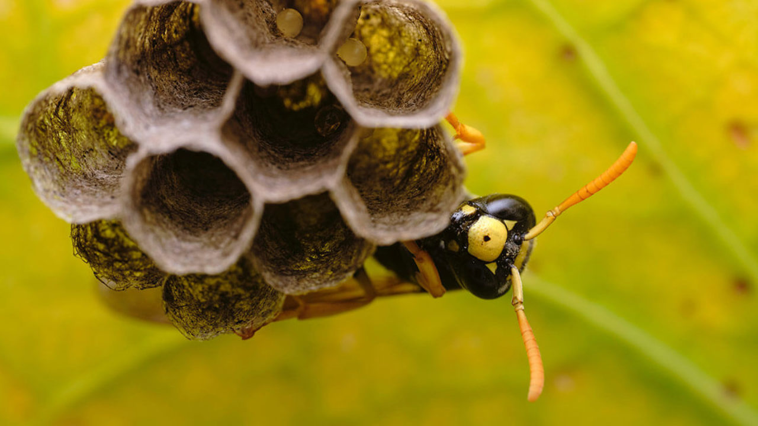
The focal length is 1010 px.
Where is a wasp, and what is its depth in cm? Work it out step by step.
Pixel: (443, 257)
Endpoints: (118, 310), (633, 158)
Apparent size = sqrt((633 - 118)^2 + (310 - 158)^2) = 537 px
True size: about 2.0 cm
Depth = focal length * true size / apparent size = 1010 * 2.0 / 537 = 3.8 cm
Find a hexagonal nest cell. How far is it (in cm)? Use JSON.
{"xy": [74, 148], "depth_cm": 3.3}
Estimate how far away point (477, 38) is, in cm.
4.7
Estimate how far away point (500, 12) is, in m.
0.047
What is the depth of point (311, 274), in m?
0.033
